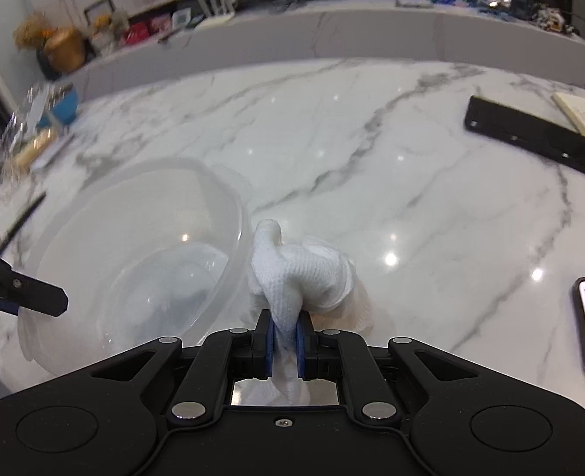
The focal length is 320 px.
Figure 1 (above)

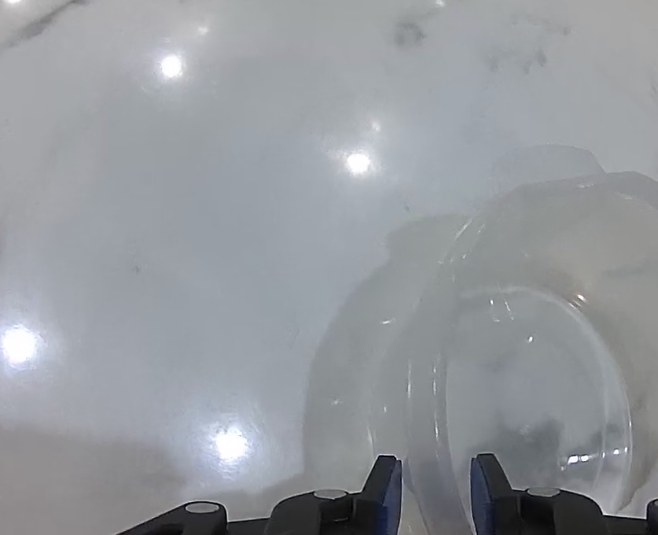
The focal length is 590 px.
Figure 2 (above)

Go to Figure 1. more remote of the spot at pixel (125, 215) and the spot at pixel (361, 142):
spot at pixel (361, 142)
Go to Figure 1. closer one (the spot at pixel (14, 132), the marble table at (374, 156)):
marble table at (374, 156)
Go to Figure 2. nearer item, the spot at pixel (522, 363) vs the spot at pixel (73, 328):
spot at pixel (73, 328)
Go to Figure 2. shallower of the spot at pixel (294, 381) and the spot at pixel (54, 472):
spot at pixel (54, 472)
